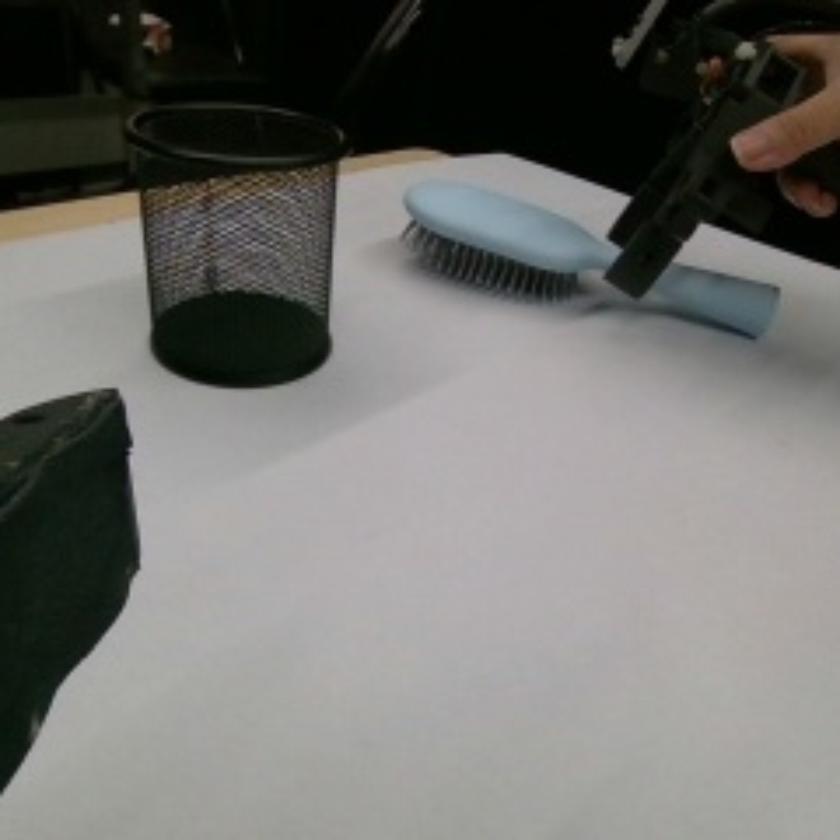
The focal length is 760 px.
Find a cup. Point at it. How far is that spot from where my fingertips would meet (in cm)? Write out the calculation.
Where the fingertips would meet: pixel (511, 433), depth ≈ 11.2 cm
Cup: pixel (236, 166), depth ≈ 27.5 cm
Ahead = object depth - fingertip depth = 27.5 - 11.2 = 16.3 cm
Right of the fingertips ≈ -8.5 cm
Down from the fingertips ≈ -9.4 cm
Distance = √(ahead² + right² + down²) = √(16.3² + (-8.5)² + (-9.4)²) = 20.6 cm
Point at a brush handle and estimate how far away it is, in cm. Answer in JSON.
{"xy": [719, 299], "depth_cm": 44.0}
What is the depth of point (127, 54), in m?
1.662
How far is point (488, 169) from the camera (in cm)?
66.3
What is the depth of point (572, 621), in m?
0.245
